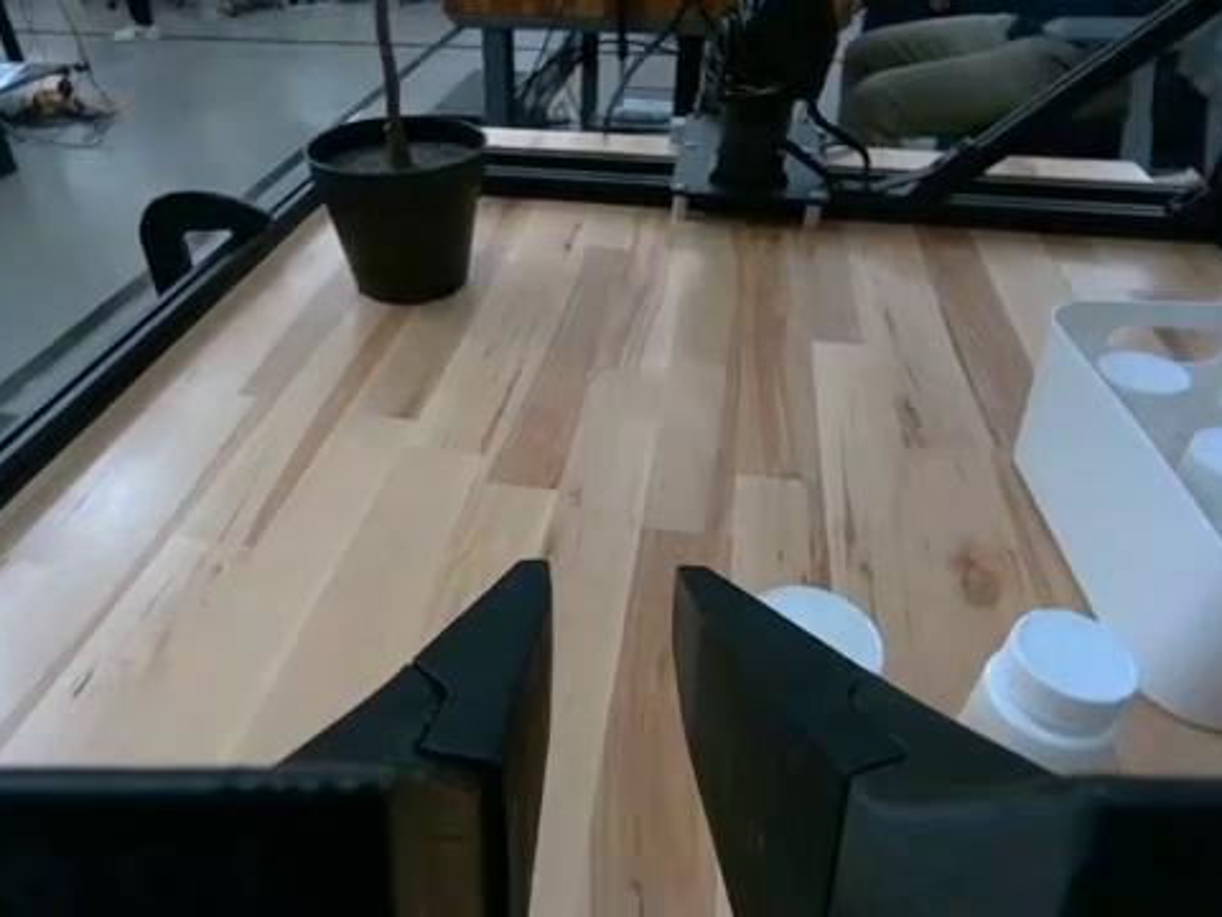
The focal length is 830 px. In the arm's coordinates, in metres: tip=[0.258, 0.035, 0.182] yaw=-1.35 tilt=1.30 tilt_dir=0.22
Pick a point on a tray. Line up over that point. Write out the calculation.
Tray: at (1116, 497)
Going straight down, the gripper lands: below the image
Error right in the image ≈ 0.217 m
Error up in the image ≈ 0.185 m
Image right, in the arm's axes = (cos(yaw), sin(yaw)) = (cos(-1.35), sin(-1.35)) = (0.219, -0.976)
Image up, in the arm's axes = (-sin(yaw), cos(yaw)) = (0.976, 0.219)
Move = error right × image right + error up × image up = 0.217 × (0.219, -0.976) + 0.185 × (0.976, 0.219) = (0.228, -0.171) m
Goal = tip + move = (0.258, 0.035) + (0.228, -0.171) = (0.486, -0.136) m
Length of the move = √(0.228² + (-0.171)²) = 0.285 m
Lined up to begin with (within 0.02 m)? 0.285 ≥ 0.02, so no
